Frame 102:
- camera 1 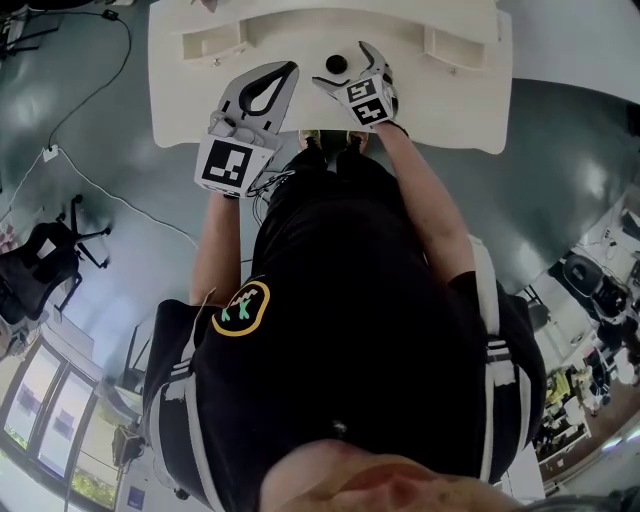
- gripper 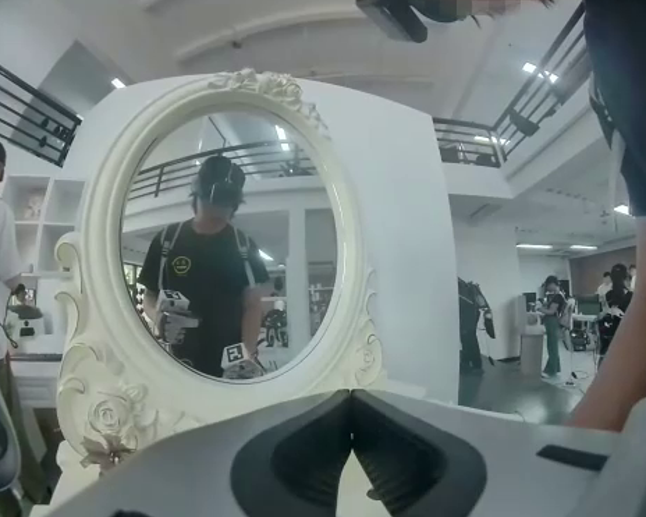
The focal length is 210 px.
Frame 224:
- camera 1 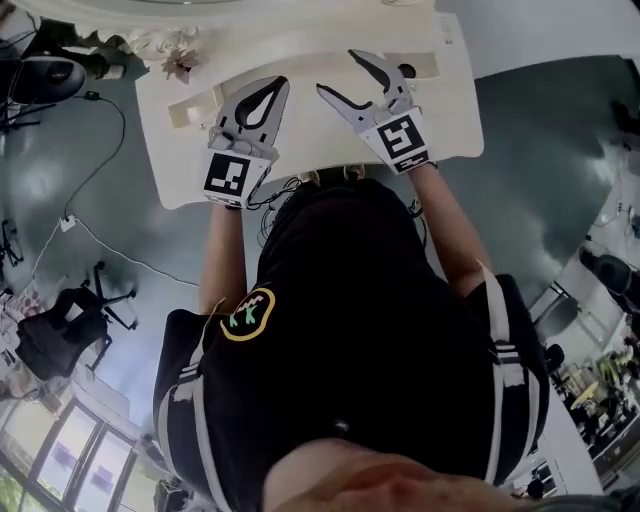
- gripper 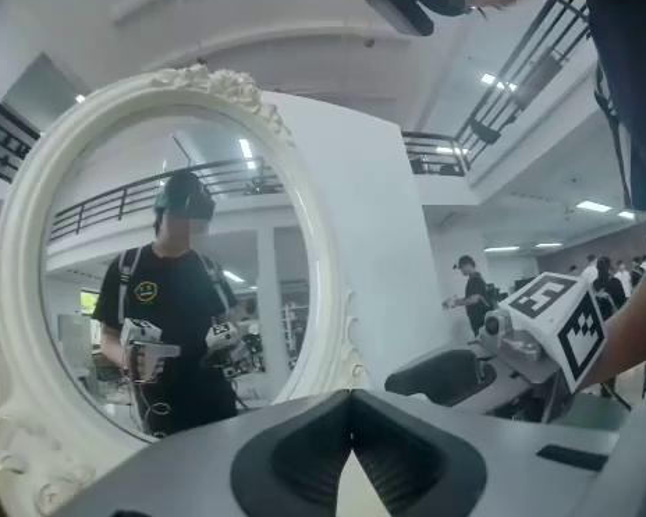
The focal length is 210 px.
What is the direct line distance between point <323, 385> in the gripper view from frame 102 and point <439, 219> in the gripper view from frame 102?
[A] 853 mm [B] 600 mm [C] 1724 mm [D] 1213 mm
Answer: A
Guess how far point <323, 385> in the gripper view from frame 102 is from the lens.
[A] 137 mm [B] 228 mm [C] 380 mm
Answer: C
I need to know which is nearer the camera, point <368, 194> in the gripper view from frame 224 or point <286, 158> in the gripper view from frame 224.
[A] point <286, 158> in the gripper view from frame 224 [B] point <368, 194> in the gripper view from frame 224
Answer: A
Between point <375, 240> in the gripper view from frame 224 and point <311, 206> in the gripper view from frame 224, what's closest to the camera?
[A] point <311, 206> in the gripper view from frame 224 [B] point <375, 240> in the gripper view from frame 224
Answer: A
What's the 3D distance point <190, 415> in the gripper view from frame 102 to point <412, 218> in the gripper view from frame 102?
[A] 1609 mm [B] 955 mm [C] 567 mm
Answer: B
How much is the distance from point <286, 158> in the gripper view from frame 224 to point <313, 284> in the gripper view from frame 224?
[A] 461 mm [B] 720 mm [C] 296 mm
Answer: C
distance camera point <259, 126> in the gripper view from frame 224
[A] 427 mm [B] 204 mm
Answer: A
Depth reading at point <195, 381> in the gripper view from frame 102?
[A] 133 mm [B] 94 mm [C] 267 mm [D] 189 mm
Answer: C
